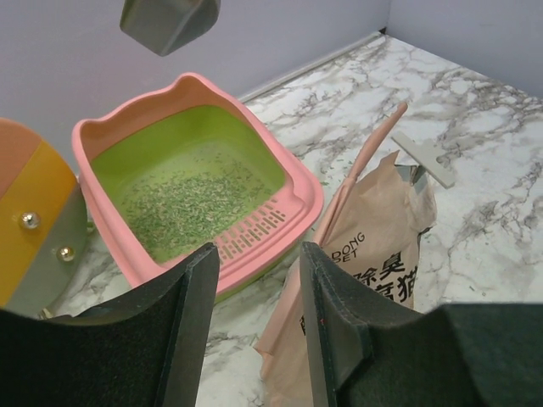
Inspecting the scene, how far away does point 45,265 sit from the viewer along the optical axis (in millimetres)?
437

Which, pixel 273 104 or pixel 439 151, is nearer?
pixel 439 151

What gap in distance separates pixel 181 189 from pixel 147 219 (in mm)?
78

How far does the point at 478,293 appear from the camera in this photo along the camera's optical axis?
0.431 m

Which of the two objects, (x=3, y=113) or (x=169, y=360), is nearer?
(x=169, y=360)

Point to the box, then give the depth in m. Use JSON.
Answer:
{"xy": [306, 181], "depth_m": 0.450}

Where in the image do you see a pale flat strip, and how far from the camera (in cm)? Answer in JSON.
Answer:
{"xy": [424, 157], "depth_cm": 58.6}

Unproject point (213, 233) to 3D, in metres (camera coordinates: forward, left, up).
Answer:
(0.523, 0.096, -0.040)

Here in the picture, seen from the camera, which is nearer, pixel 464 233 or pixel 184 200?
pixel 464 233

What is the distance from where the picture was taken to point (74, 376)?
1.99 inches

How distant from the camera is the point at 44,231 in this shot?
433 mm

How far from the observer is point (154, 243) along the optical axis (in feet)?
1.717

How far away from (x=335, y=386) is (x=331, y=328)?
0.045 ft

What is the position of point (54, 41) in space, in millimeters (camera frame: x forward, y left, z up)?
(501, 335, 254)

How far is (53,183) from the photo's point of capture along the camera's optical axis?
1.478 feet

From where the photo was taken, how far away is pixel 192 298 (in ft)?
0.349

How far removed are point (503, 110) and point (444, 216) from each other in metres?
0.310

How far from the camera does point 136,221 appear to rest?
554mm

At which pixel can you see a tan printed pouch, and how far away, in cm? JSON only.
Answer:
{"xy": [382, 254], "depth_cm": 24.5}

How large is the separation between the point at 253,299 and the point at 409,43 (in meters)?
0.808
